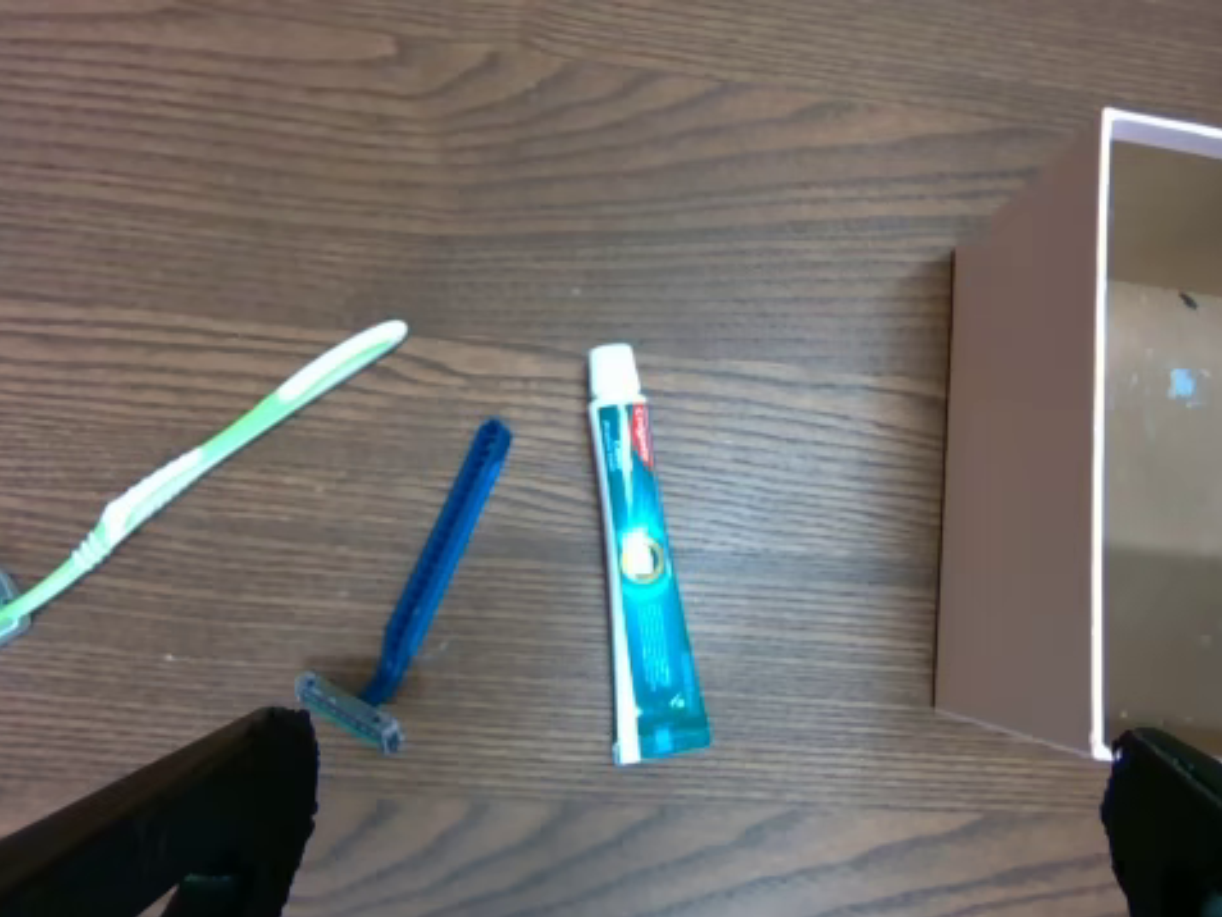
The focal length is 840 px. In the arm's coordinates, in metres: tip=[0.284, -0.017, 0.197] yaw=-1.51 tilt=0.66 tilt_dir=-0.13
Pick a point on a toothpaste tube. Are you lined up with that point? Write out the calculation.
Toothpaste tube: pixel (662, 726)
Spot straight below the gripper: (617, 668)
Gap right in the picture ≈ 0.016 m
Gap up in the picture ≈ -0.020 m
Picture right, in the arm's axes = (cos(yaw), sin(yaw)) = (cos(-1.51), sin(-1.51)) = (0.061, -0.998)
Picture up, in the arm's axes = (-sin(yaw), cos(yaw)) = (0.998, 0.061)
Move = gap right · picture right + gap up · picture up = 0.016 · (0.061, -0.998) + (-0.020) · (0.998, 0.061) = (-0.019, -0.017) m
New position = tip + move = (0.284, -0.017) + (-0.019, -0.017) = (0.265, -0.034) m
Length of the move = √((-0.019)² + (-0.017)²) = 0.025 m
Lined up (within 0.02 m)? 0.025 ≥ 0.02, so no
